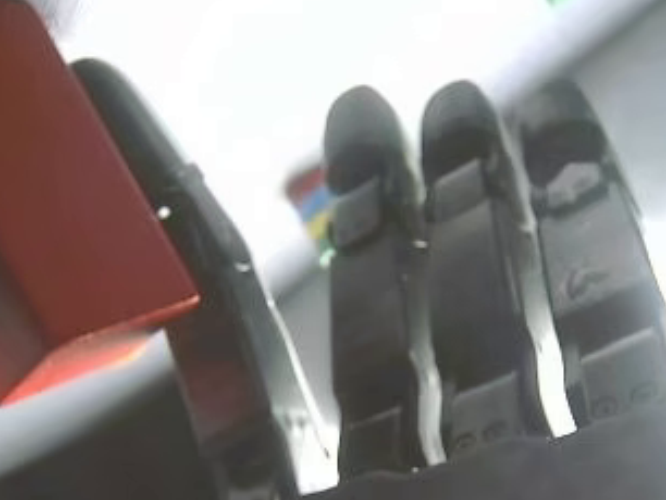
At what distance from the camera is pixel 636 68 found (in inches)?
13.68

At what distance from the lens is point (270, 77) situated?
0.203m

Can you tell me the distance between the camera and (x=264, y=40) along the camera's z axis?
0.605 ft

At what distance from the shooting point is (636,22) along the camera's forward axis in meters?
0.346

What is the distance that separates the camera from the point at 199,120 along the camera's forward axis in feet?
0.675

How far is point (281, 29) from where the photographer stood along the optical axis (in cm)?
18.3

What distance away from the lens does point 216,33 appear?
16.9cm

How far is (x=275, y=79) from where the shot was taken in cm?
20.7
